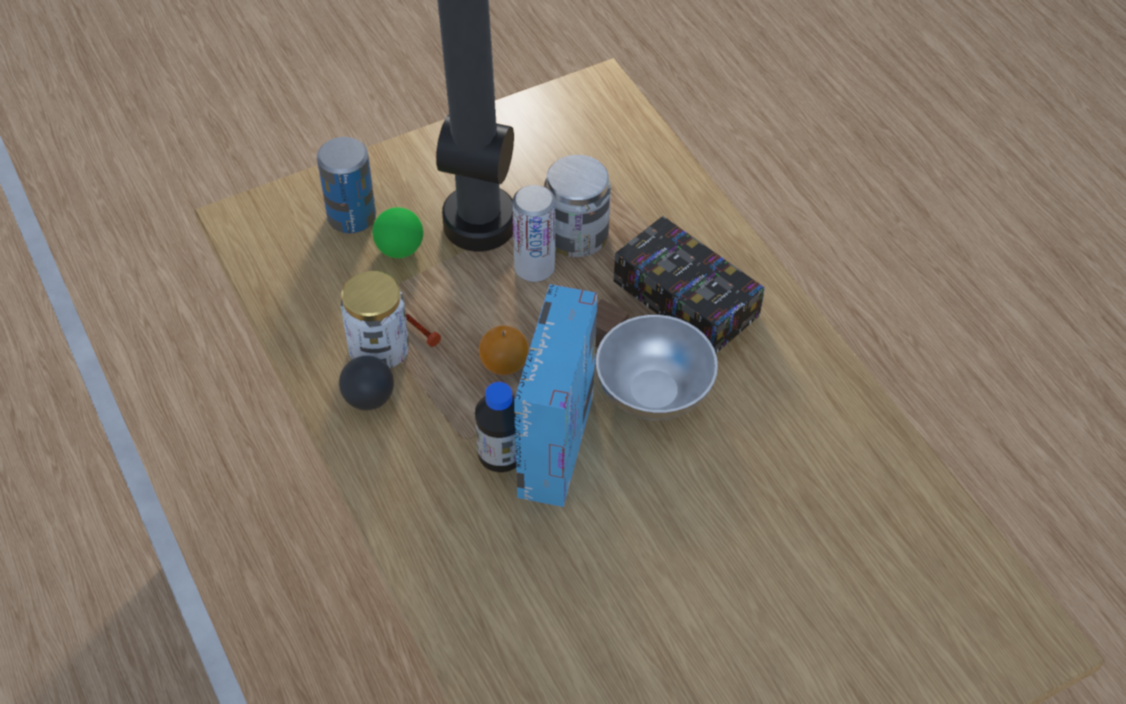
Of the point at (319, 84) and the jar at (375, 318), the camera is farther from the point at (319, 84).
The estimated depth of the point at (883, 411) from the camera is 183 cm.
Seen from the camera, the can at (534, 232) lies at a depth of 187 cm.
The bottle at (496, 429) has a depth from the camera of 170 cm.
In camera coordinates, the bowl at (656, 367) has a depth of 186 cm.
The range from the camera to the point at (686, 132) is 329 cm.
